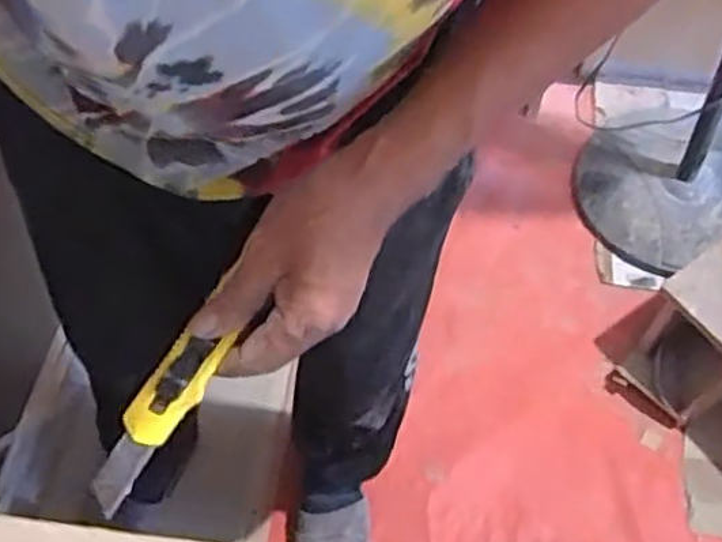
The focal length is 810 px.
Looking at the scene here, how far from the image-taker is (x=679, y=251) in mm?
1425

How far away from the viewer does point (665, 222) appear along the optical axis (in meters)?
1.465

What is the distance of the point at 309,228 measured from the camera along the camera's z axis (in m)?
0.417

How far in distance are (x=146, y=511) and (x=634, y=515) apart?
722 millimetres

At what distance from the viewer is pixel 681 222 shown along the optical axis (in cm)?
146.1

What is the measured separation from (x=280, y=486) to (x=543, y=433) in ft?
1.423

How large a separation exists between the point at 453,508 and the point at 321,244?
35.66 inches

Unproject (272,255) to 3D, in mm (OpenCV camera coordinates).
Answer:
(-46, -8, 420)

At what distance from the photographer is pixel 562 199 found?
155.3 centimetres

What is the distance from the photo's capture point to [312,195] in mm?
419

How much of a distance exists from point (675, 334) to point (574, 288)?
0.195 meters

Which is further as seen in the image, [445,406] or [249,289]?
[445,406]

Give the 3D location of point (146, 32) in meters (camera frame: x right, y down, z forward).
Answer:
(-0.086, -0.095, 0.325)

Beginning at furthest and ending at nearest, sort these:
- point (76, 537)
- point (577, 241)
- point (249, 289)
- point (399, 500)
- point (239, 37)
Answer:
point (577, 241), point (399, 500), point (249, 289), point (76, 537), point (239, 37)

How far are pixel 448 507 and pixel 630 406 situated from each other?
34.5 centimetres

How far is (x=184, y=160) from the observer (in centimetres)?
50.9

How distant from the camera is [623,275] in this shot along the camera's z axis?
4.702ft

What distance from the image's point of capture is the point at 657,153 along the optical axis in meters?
1.560

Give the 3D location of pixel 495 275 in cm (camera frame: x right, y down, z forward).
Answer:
(24.6, 0.9, 146.4)

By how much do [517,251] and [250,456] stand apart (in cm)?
60.6

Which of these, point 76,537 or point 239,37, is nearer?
point 239,37

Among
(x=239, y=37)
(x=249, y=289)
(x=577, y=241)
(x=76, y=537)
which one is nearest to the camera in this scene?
(x=239, y=37)
